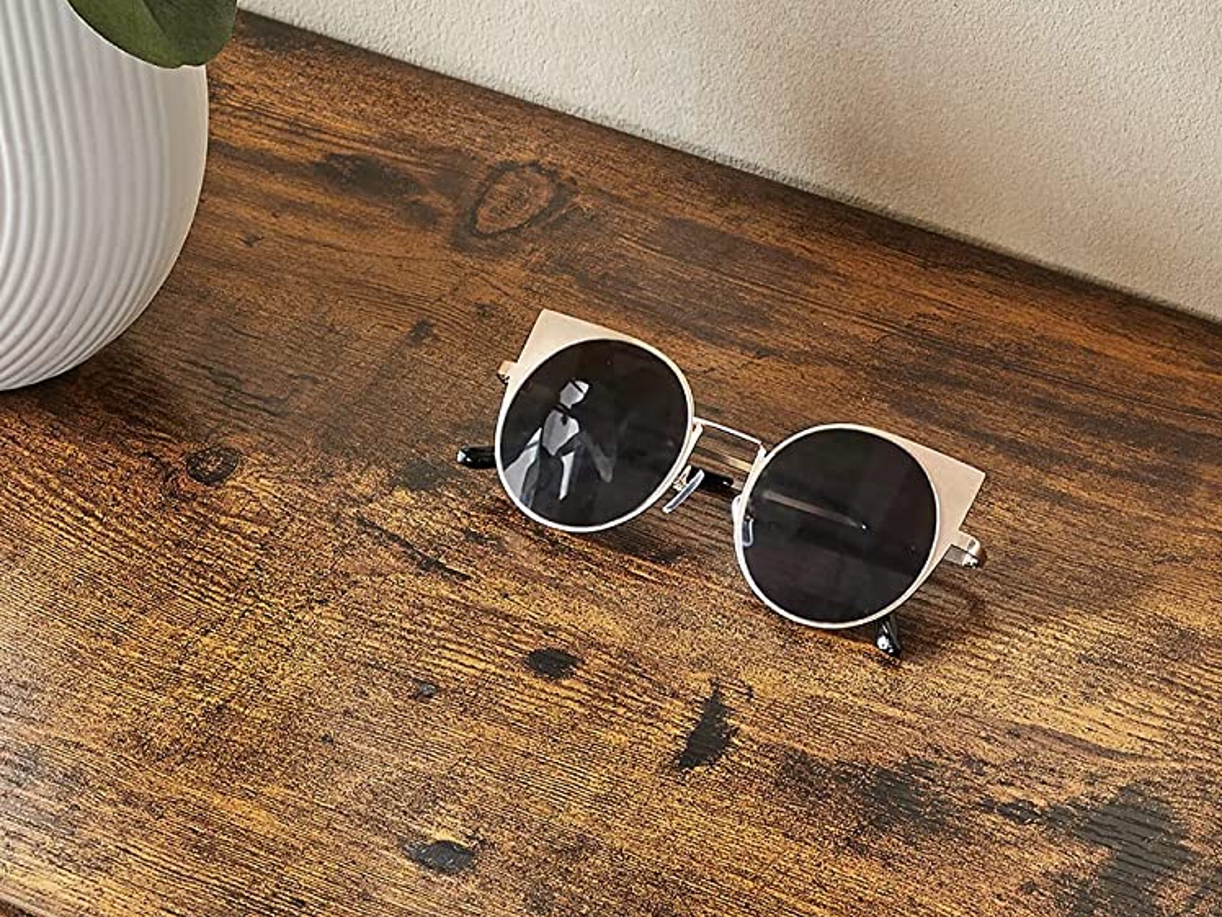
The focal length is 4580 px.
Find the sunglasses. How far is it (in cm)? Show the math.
Pixel: (784, 492)
Edges: (505, 399), (981, 561)
Span in pixels = √((981 − 505)² + (561 − 399)²) = 503 px
True span ≈ 13.7 cm
Distance = focal length × true span ÷ span in pixels = 4580 × 13.7 ÷ 503 = 124.7 cm
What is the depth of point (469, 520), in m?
1.27
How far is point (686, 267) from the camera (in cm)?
135.3
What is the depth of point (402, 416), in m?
1.30
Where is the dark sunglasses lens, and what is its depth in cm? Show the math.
Pixel: (838, 527)
Edges: (773, 605), (902, 448)
Span in pixels = √((902 − 773)² + (605 − 448)²) = 203 px
True span ≈ 5.5 cm
Distance = focal length × true span ÷ span in pixels = 4580 × 5.5 ÷ 203 = 124.1 cm
